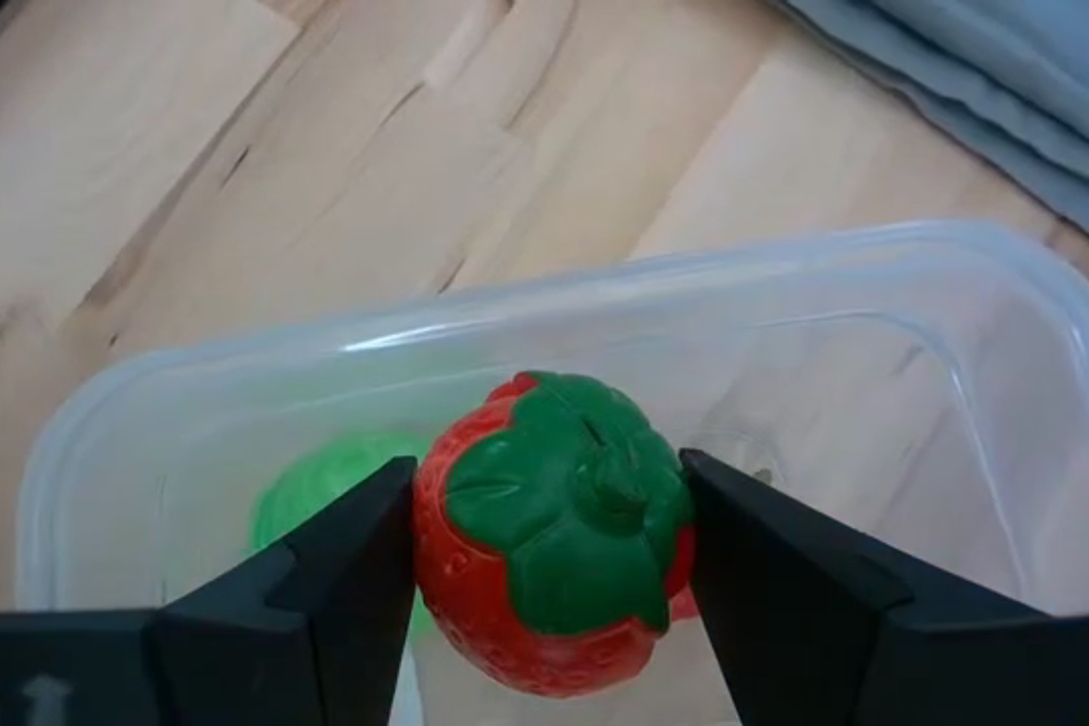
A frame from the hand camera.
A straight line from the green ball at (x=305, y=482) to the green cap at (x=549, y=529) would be 11.8 cm long.
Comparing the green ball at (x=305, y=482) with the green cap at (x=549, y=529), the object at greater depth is the green ball.
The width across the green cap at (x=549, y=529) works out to 3.3 cm.
